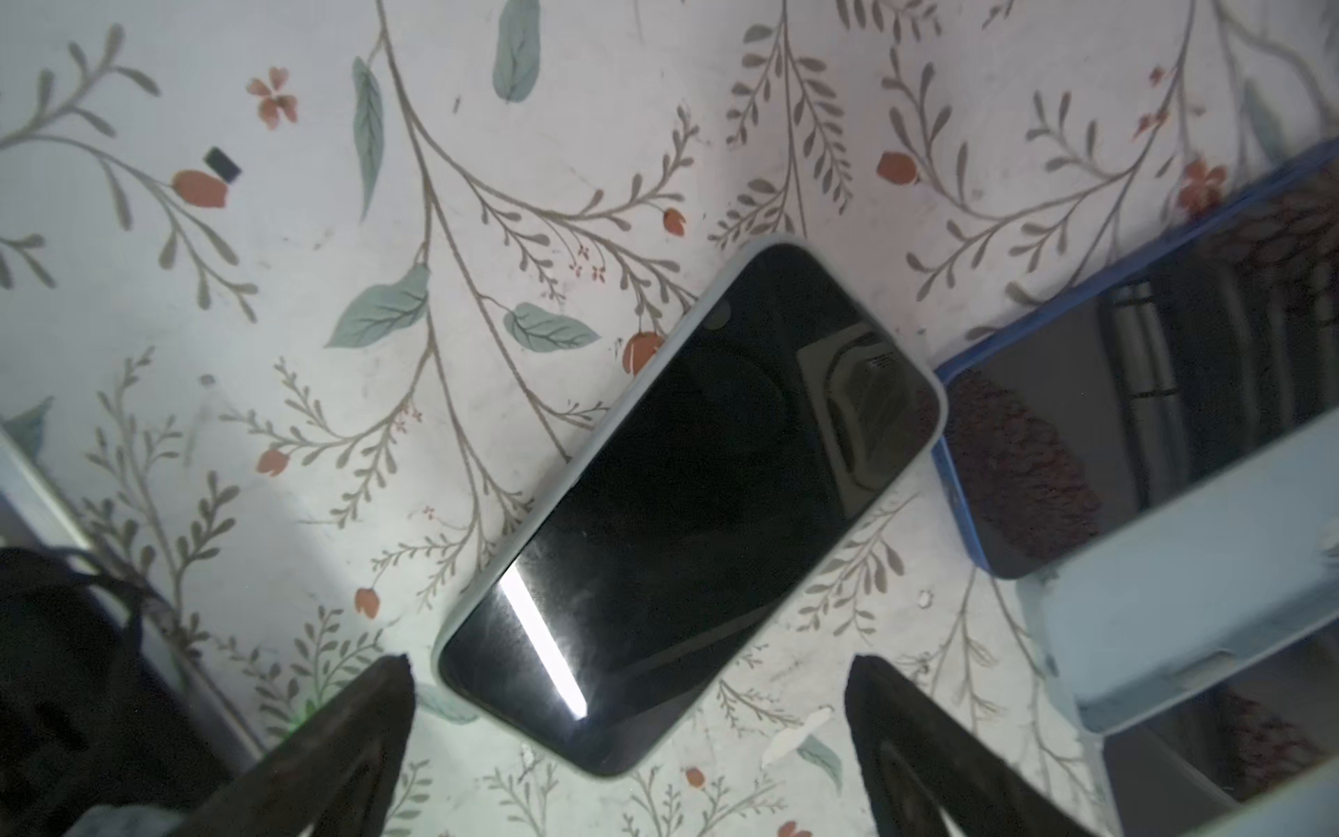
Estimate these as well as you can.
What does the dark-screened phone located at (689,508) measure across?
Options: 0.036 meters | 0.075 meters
0.075 meters
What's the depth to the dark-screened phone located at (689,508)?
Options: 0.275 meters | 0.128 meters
0.128 meters
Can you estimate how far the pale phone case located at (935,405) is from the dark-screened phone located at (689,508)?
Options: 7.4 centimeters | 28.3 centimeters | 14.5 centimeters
7.4 centimeters
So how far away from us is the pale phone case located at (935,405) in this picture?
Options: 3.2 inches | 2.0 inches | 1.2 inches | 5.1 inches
5.1 inches
